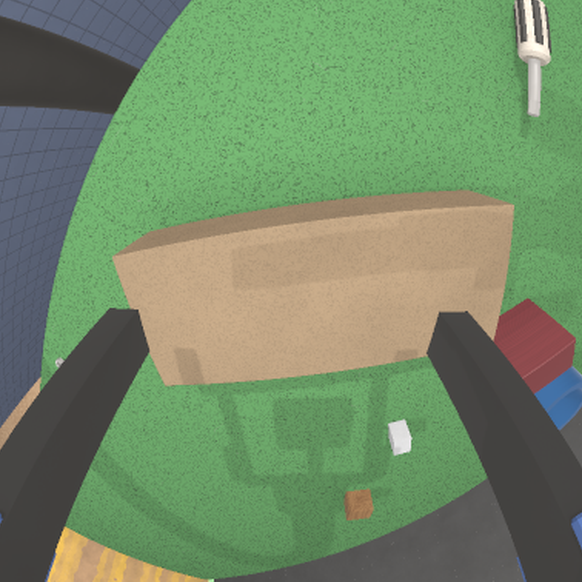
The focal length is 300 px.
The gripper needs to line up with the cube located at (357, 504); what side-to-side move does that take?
right: 88mm
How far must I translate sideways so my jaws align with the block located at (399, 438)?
right: 103mm
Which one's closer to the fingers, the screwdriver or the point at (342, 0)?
the point at (342, 0)
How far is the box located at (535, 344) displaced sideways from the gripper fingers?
right: 183mm
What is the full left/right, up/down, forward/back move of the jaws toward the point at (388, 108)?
right: 59mm, then up: 89mm, then forward: 95mm
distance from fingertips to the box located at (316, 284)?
43mm
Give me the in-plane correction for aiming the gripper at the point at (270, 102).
left: 11mm, then up: 89mm
